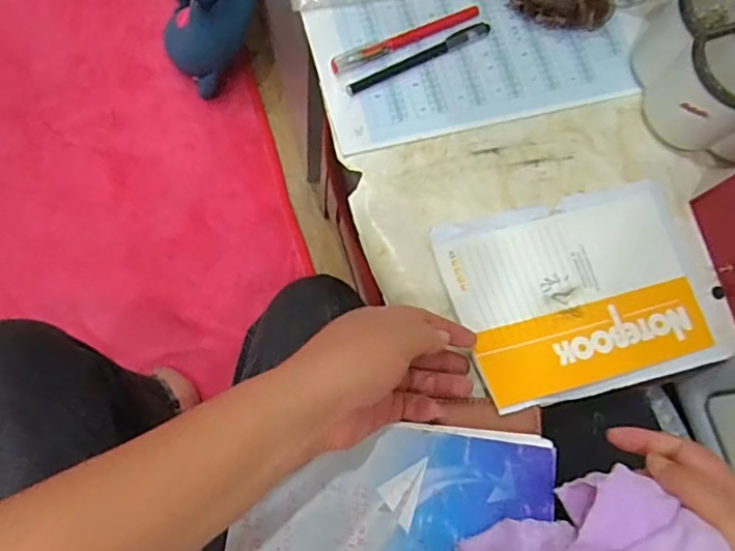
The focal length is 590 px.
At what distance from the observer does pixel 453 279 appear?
1.517 ft

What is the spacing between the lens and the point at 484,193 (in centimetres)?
49.4

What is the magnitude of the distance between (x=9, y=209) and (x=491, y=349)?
95.1 cm

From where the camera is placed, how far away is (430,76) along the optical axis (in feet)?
1.68

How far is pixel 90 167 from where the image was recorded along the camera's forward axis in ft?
3.53

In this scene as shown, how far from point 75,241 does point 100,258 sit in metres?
0.05

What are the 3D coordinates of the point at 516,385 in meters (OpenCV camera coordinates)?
(0.109, 0.080, 0.430)

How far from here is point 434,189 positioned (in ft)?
1.61

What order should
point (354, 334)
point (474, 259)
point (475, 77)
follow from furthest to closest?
point (475, 77), point (474, 259), point (354, 334)

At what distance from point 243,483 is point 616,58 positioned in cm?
48.1

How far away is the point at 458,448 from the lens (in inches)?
15.75

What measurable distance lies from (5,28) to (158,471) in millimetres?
1194

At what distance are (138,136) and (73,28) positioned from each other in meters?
0.26

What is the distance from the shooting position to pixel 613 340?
460mm

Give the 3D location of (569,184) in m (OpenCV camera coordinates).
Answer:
(0.171, -0.077, 0.500)

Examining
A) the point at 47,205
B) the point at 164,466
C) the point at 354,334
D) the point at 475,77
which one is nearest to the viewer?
the point at 164,466

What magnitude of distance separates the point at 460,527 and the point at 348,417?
0.12 metres

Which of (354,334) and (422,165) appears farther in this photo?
(422,165)

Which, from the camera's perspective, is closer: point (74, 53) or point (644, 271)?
point (644, 271)

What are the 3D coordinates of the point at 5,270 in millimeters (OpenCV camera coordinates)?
(-626, -8, 1022)

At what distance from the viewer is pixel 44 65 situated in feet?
3.64

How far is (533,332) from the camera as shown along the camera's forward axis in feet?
1.49

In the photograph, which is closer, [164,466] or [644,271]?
[164,466]
